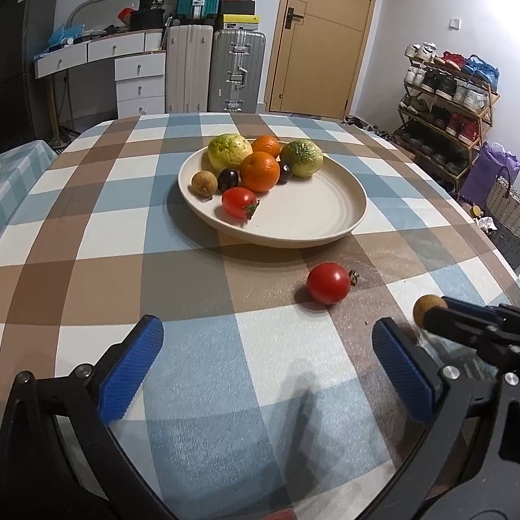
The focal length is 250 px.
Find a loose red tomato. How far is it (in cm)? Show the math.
Pixel: (328, 283)
Edges: (313, 267), (344, 298)
Span in pixels = sqrt((344 - 313)**2 + (298 - 267)**2) = 44 px
Real span ~ 3.1 cm
Depth = focal length * real span / span in pixels = 250 * 3.1 / 44 = 17.6 cm
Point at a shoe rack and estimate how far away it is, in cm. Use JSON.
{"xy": [450, 106], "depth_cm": 114.4}
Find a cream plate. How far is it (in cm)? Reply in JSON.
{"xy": [315, 218], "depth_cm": 24.9}
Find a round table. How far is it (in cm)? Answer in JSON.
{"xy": [70, 250], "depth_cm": 17.6}
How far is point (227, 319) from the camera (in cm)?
16.1
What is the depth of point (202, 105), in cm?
150.2
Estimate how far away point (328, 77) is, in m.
2.008
